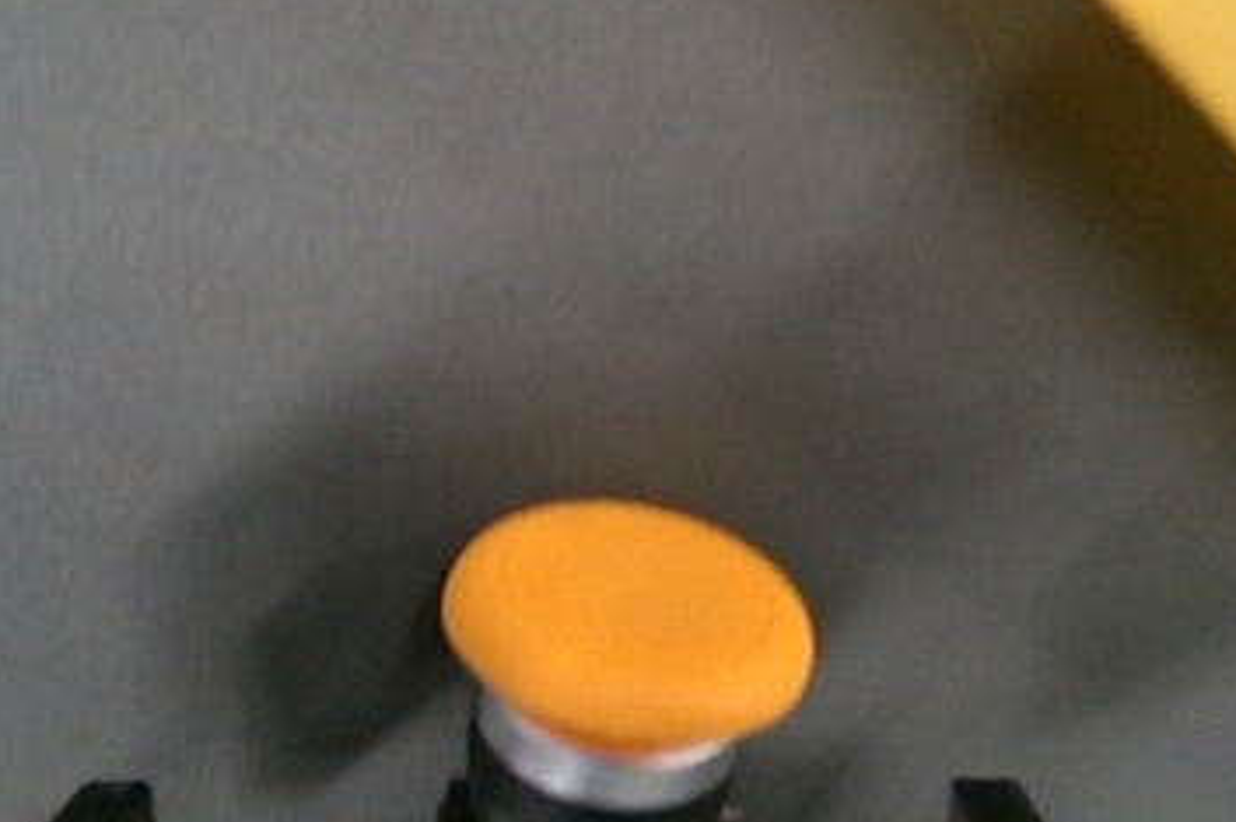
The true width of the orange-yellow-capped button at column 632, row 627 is 3.7 centimeters.
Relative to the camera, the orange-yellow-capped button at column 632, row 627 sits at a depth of 13.5 centimeters.
